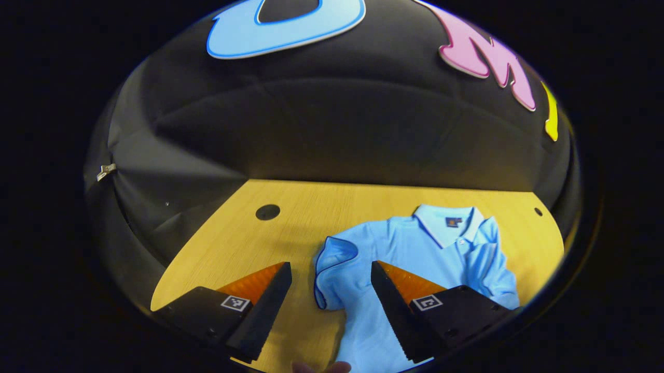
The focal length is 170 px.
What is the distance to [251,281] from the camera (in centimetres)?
9.9

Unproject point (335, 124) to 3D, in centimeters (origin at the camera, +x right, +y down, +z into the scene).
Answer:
(0.8, -13.1, 27.2)

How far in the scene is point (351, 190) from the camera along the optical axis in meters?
0.377

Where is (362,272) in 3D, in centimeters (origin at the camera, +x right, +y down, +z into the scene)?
(4.3, 12.9, 20.1)

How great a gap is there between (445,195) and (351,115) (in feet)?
1.049

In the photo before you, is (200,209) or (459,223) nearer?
(459,223)

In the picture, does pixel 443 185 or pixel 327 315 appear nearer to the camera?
pixel 327 315

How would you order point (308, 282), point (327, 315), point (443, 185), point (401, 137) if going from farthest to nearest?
point (443, 185) > point (401, 137) > point (308, 282) > point (327, 315)

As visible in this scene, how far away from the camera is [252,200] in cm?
35.6

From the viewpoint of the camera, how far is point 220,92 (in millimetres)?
209

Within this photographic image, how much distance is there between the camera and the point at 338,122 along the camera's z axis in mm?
267

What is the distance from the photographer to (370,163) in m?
0.336

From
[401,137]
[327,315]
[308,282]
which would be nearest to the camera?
[327,315]

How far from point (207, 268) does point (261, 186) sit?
27.8 centimetres

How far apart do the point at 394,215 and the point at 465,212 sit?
185mm

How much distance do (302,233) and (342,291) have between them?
136 mm

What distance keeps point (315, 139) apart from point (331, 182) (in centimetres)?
14.0

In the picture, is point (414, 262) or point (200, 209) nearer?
point (414, 262)

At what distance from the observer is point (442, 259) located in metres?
0.210

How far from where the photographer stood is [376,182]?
1.249 ft

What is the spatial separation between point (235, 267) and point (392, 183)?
37.6 centimetres

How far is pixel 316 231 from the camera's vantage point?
0.921ft

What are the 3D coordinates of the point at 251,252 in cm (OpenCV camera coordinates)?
(-12.9, 11.5, 23.2)
